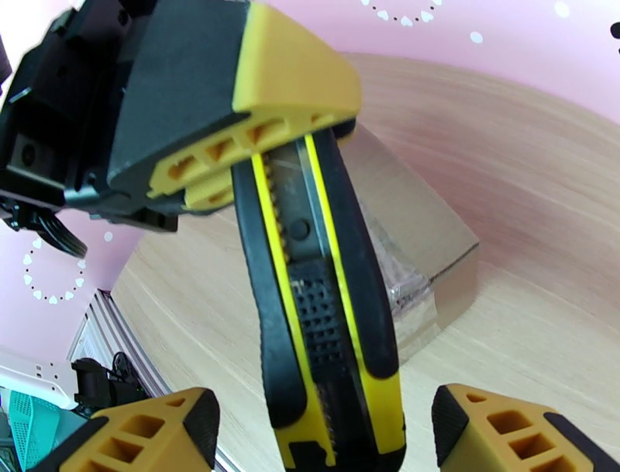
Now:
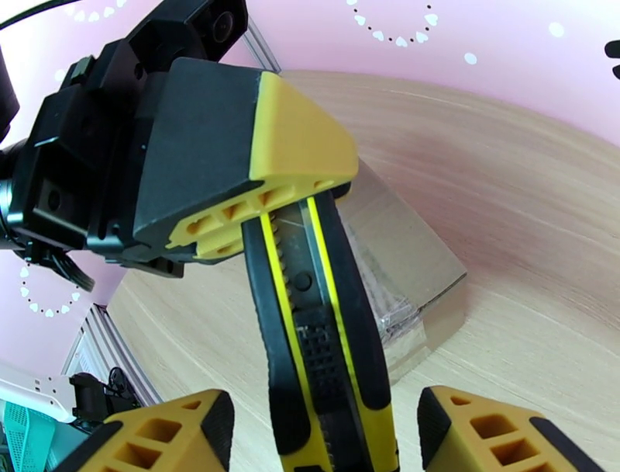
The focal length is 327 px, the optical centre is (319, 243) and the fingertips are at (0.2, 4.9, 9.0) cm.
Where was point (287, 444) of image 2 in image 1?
[281, 416]
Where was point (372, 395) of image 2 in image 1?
[377, 362]
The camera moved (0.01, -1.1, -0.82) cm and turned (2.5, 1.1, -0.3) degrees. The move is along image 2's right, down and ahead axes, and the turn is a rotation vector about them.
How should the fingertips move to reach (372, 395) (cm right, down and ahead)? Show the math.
In image 1: (377, 362)
Lens distortion: too large to triangulate
Depth by eye ≈ 8.6 cm
Right of the camera ≈ 1.5 cm
Down from the camera ≈ 4.4 cm
From the fingertips = (right, down, depth) - fingertips = (1.5, 4.4, 8.6) - (0.2, 4.9, 9.0) = (1.3, -0.5, -0.4) cm
Between the fingers? yes
